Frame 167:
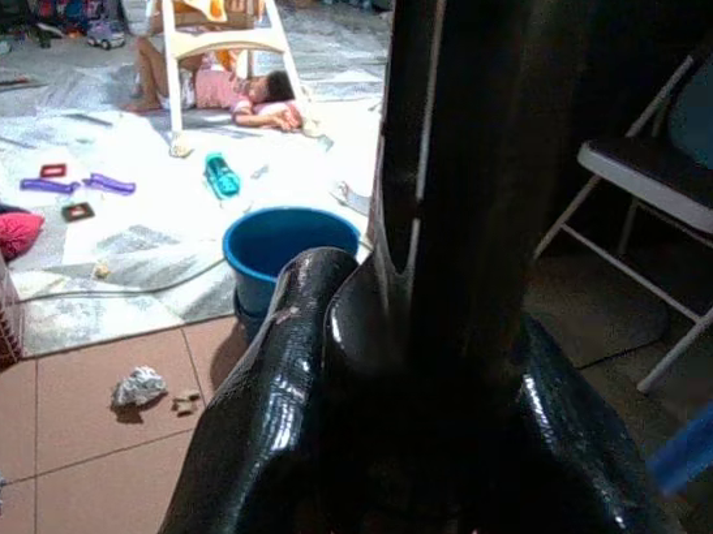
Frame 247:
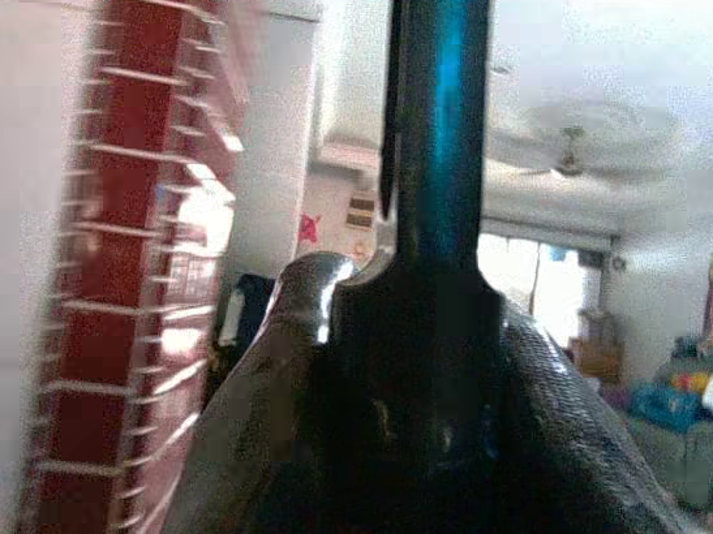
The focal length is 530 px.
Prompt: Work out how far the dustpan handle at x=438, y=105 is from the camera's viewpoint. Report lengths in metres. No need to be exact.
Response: 0.06 metres or so.

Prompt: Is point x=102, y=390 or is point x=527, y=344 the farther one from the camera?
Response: Point x=102, y=390, I'd say.

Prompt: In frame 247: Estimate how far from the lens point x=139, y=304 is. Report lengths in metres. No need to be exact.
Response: I'd estimate 0.34 metres.

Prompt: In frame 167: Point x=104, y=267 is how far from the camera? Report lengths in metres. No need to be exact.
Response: Estimated at 1.27 metres.

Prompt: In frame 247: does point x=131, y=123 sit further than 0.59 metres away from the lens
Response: No.

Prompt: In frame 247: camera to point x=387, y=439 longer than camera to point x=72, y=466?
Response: No.

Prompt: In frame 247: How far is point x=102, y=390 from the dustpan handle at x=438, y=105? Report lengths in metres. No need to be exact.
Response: Roughly 0.34 metres.

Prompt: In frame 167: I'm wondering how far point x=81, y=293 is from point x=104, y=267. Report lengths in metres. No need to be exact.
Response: 0.10 metres

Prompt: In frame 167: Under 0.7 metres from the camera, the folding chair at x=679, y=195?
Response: No.

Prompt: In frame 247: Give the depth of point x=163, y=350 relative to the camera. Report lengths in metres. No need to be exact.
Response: Roughly 0.36 metres.

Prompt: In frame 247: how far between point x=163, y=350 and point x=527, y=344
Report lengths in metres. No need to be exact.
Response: About 0.33 metres.

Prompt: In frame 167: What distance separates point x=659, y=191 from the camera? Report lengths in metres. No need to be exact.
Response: It's 0.96 metres away.

